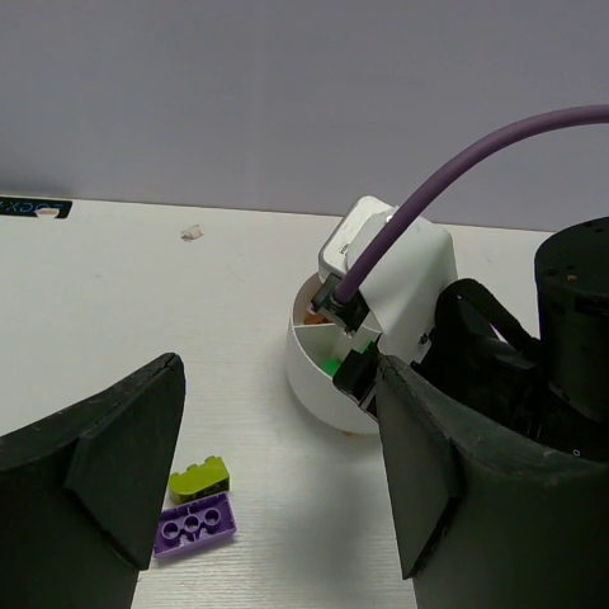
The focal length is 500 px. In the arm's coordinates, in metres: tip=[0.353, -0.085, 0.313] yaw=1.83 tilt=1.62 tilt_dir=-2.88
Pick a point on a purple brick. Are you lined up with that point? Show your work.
Purple brick: pixel (194, 525)
Where the gripper would land, going straight down: (235, 598)
Error right in the picture ≈ -0.036 m
Error up in the picture ≈ 0.046 m
Picture right, in the arm's axes = (cos(yaw), sin(yaw)) = (cos(1.83), sin(1.83)) = (-0.256, 0.967)
Picture up, in the arm's axes = (-sin(yaw), cos(yaw)) = (-0.967, -0.256)
Move = error right * picture right + error up * picture up = -0.036 * (-0.256, 0.967) + 0.046 * (-0.967, -0.256) = (-0.035, -0.047) m
Goal = tip + move = (0.353, -0.085) + (-0.035, -0.047) = (0.318, -0.132) m
Distance to move = sqrt((-0.035)^2 + (-0.047)^2) = 0.059 m
Lined up (within 0.02 m)? 0.059 >= 0.02, so no
